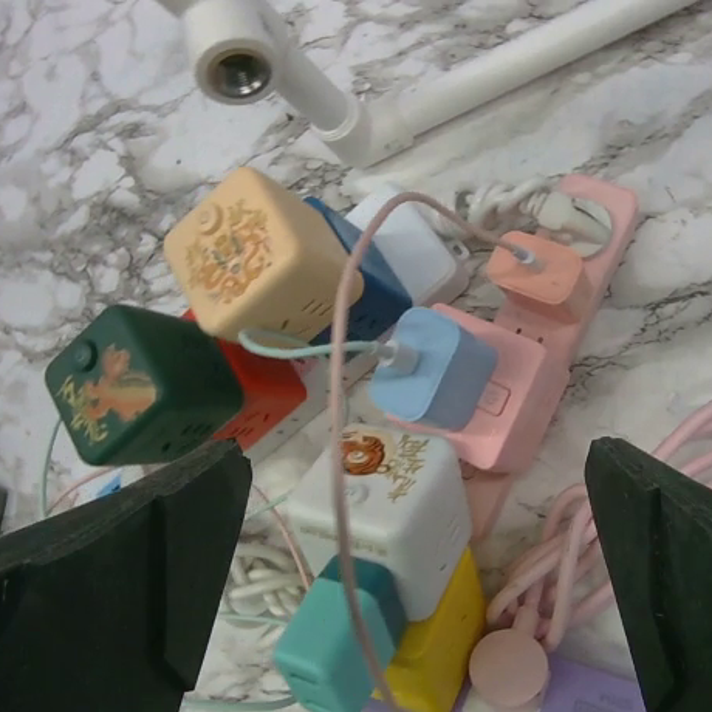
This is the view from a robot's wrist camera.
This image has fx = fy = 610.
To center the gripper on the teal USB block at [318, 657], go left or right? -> Left.
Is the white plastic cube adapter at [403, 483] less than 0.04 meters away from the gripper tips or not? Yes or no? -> No.
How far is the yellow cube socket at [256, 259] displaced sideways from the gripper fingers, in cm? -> Left by 6.6 centimeters.
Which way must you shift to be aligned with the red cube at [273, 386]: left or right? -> Left.
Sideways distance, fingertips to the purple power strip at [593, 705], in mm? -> Right by 75 millimeters.
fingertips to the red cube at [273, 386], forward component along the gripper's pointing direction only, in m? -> Approx. 0.126 meters.
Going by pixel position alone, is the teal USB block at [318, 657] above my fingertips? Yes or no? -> No.
